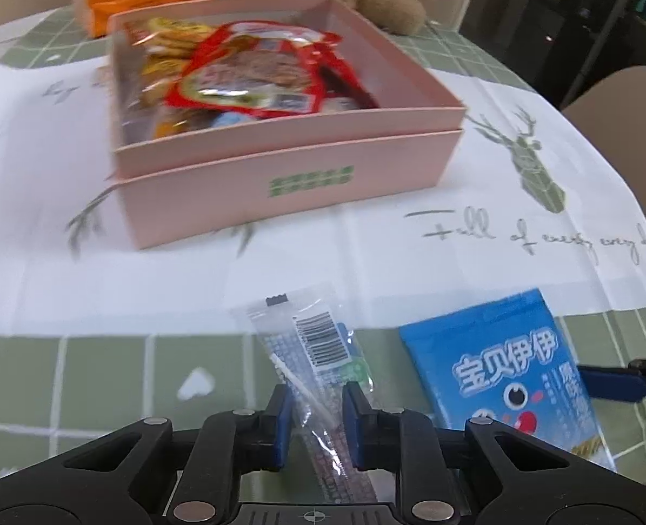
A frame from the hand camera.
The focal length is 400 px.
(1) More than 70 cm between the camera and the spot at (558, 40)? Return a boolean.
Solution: true
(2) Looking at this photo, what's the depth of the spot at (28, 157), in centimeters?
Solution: 23.0 cm
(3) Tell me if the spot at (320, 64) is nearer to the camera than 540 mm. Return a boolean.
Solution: true
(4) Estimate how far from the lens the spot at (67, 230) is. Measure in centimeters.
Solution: 20.0 cm
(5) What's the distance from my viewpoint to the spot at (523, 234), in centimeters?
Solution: 26.0 cm
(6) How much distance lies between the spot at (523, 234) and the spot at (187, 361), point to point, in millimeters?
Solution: 229 mm
